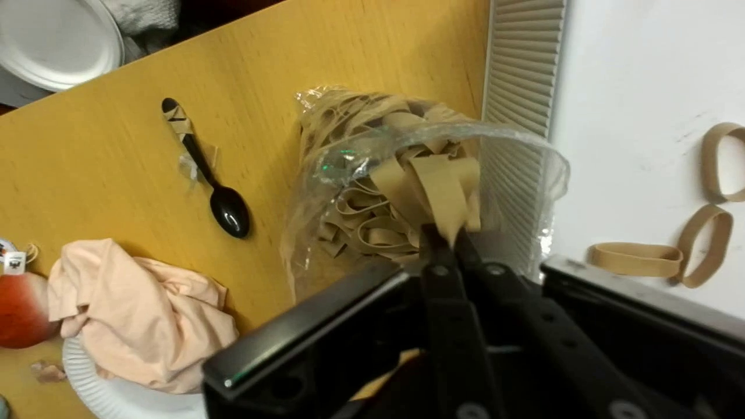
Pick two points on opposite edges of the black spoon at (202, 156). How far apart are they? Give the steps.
True size ≈ 15.2 cm
Opposite edges: (174, 100), (243, 237)
Size in pixels = √((243 - 174)² + (237 - 100)²) = 153 px
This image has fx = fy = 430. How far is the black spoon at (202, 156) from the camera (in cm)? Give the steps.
Distance = focal length · true size / size in pixels = 430 · 15.2 / 153 = 42.7 cm
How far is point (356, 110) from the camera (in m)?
0.30
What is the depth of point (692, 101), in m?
0.25
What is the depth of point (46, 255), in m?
0.49
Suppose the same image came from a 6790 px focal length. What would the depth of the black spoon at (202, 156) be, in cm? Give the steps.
Distance = focal length · true size / size in pixels = 6790 · 15.2 / 153 = 674.6 cm
